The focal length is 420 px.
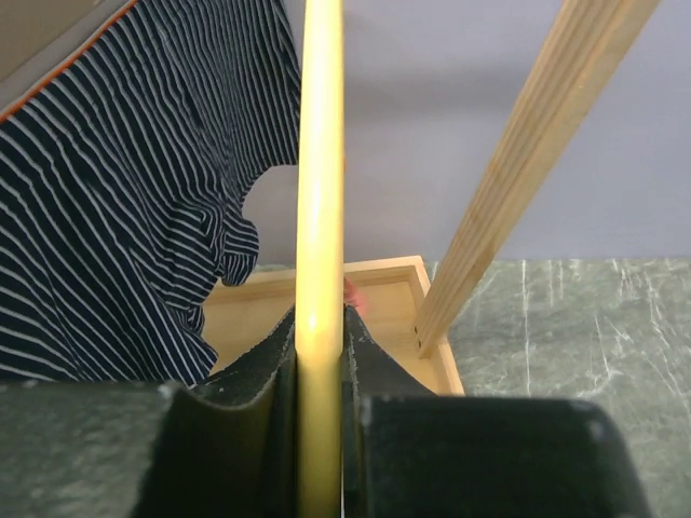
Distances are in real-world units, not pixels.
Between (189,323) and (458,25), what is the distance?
1.125ft

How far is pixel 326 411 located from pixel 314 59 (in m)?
0.10

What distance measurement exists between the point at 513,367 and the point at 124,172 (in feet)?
1.83

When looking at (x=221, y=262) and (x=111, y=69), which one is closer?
(x=111, y=69)

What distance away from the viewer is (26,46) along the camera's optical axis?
0.15m

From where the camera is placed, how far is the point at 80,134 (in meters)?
0.18

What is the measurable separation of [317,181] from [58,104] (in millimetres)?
128

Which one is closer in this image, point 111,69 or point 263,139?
point 111,69

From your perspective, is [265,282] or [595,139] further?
[265,282]

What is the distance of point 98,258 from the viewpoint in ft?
0.68

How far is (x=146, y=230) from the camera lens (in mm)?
237

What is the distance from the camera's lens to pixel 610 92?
448 mm

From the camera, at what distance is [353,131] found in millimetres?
466

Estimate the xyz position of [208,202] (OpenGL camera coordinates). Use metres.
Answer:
(-0.095, 0.042, -0.296)

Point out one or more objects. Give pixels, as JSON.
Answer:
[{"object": "yellow hanger", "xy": [321, 163]}]

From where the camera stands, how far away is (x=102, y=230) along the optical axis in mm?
204

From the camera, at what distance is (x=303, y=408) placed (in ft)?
0.33

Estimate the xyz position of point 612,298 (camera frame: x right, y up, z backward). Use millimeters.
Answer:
(432, -59, -673)
